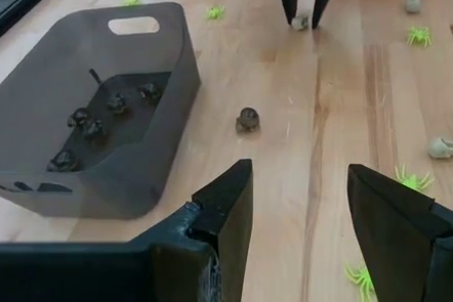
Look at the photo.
<question>How far ahead of the fingertips is the dark grey plastic tray at (88, 62), measured along the gripper's pointing direction, in millimetres? Reply in plain English.</question>
<answer>268 millimetres.</answer>
<question>Looking at the gripper, is the dark grey plastic tray at (88, 62) off to its left or its right? Reply in plain English.</question>
<answer>Confirmed: left.</answer>
